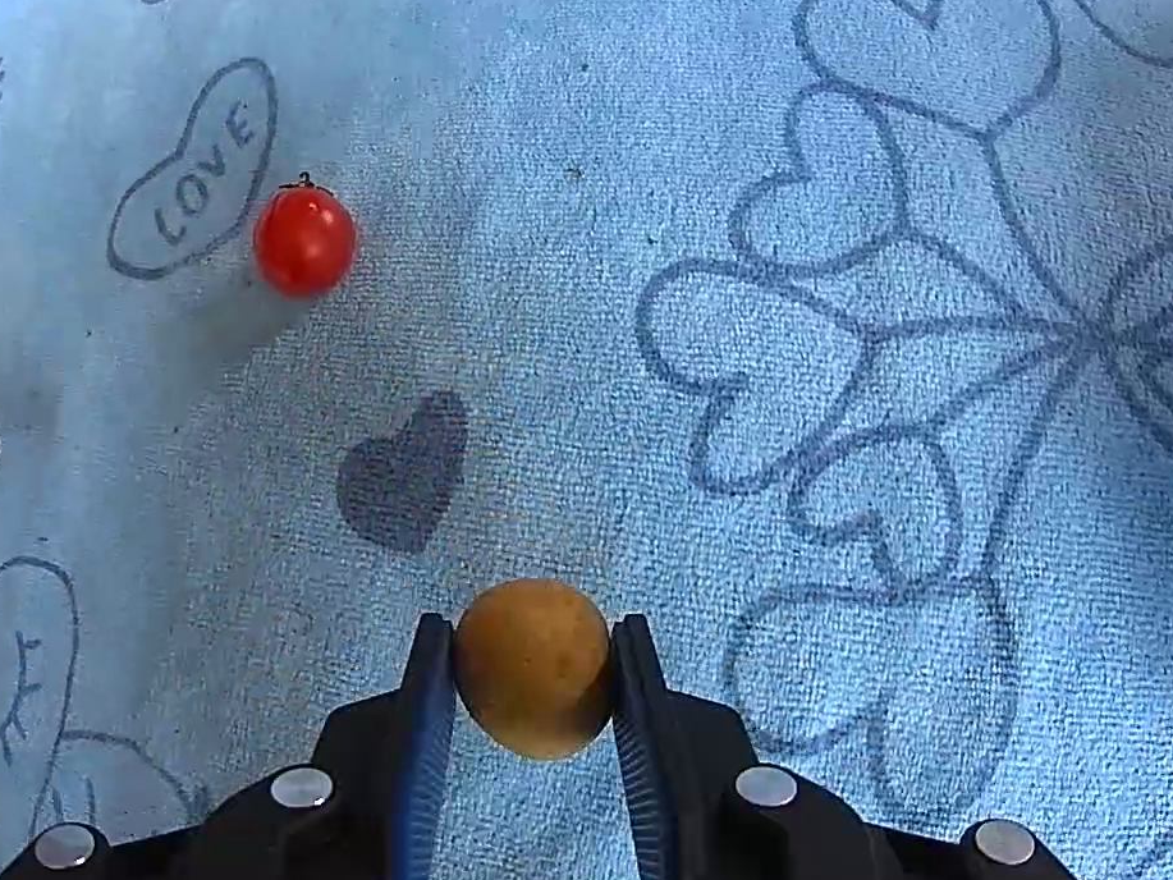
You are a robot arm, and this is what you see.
Along the camera's left-right direction, which way would the red cherry tomato near (306, 238) have to move to get closer to the small round brown fruit near (535, 664): right or left? Return JSON. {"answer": "right"}
If a line-scan sensor read this frame column by column starting from the right edge, which would it capture first, the small round brown fruit near (535, 664) or the red cherry tomato near (306, 238)? Return JSON. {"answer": "the small round brown fruit"}
